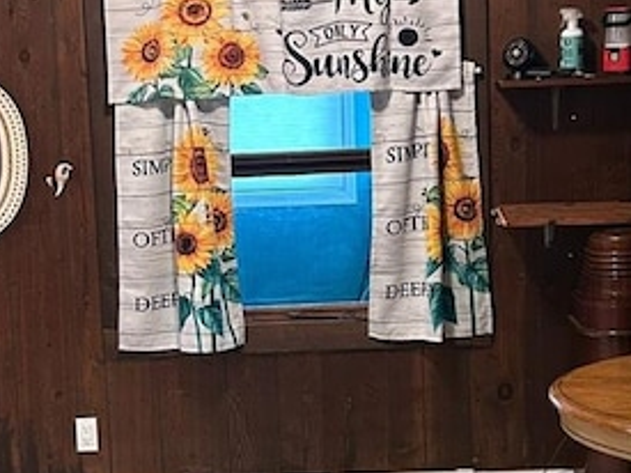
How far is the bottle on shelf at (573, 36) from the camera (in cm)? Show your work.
Edges: (572, 6), (572, 76)
Real span ≈ 21.9 cm
Span in the image = 76 − 6 = 70 px
Focal length ≈ 1350 px
Depth = focal length × real span ÷ span in the image = 1350 × 21.9 ÷ 70 = 422.4 cm
